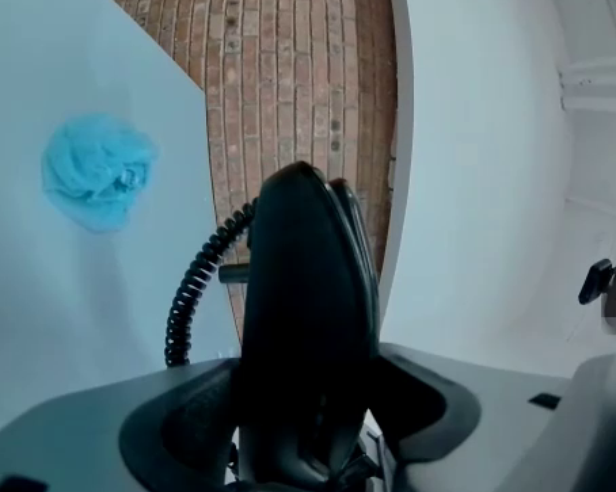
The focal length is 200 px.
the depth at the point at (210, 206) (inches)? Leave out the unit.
25.3

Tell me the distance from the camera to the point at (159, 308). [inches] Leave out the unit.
11.5

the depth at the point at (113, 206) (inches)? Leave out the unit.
7.0

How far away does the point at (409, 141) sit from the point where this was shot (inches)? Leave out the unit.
23.9

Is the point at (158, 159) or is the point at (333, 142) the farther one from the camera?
point at (333, 142)

